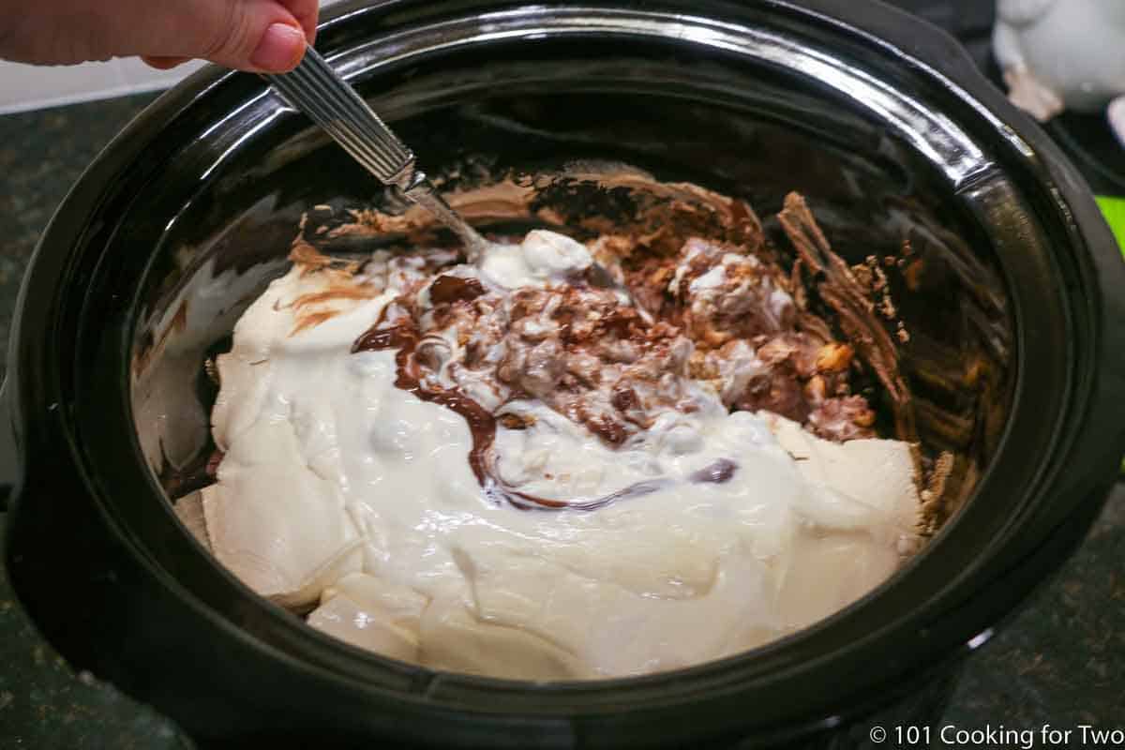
Query: Depth estimate for the metal fork located at 366,140, please. [centimetres] Round it.
Result: Estimated at 56 centimeters.
